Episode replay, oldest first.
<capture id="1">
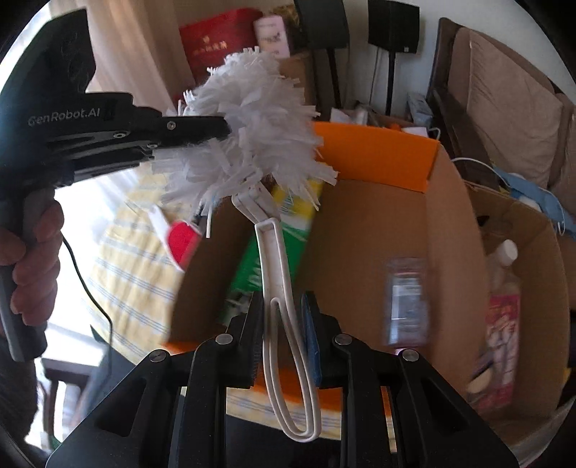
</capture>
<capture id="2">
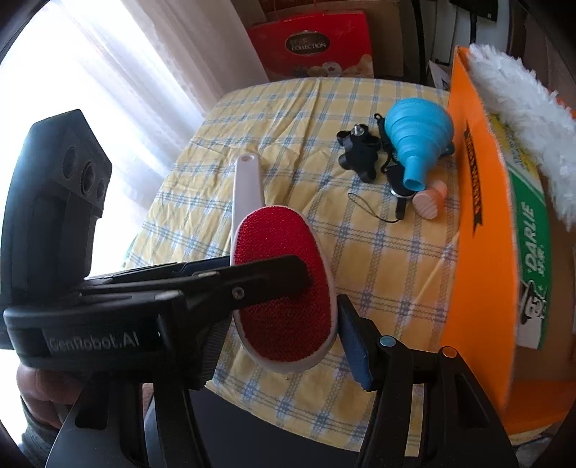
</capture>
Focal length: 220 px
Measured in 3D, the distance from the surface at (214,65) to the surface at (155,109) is 6.9 in.
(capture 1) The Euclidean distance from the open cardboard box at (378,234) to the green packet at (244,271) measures 6.4 in.
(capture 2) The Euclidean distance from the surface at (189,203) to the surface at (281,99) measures 7.7 in.
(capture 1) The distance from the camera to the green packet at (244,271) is 9.3 in.
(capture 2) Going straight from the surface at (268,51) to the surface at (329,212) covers 21.7 in.
